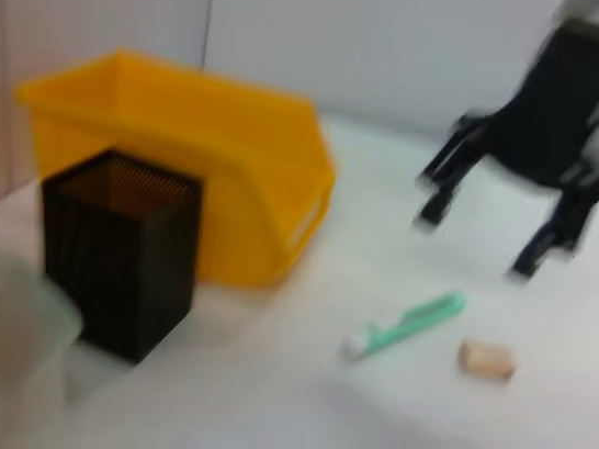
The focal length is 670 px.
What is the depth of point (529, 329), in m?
0.494
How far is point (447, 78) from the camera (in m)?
0.828
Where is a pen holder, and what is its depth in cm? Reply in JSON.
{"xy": [122, 251], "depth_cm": 37.5}
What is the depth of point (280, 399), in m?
0.403
